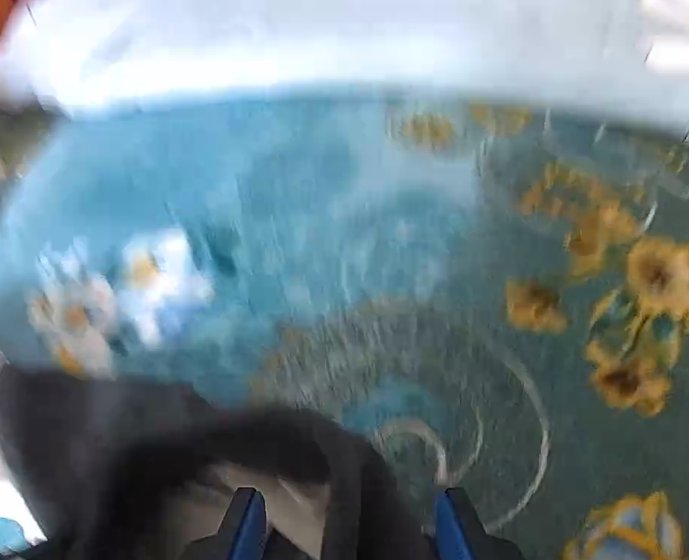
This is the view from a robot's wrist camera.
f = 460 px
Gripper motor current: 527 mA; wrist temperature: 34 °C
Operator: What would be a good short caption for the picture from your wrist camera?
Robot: Blurry view of a floral cover
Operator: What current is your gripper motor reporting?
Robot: 527 mA
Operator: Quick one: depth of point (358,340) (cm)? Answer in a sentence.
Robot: The camera is separated from point (358,340) by 24.1 cm.
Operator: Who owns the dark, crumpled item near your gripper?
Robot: Can't tell from the photo
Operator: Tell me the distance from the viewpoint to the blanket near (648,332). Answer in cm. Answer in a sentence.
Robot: The distance from the camera to the blanket near (648,332) is 19.1 cm.
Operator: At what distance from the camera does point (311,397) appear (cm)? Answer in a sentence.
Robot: The range from the camera to point (311,397) is 23.5 cm.
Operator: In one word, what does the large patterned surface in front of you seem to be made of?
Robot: Fabric
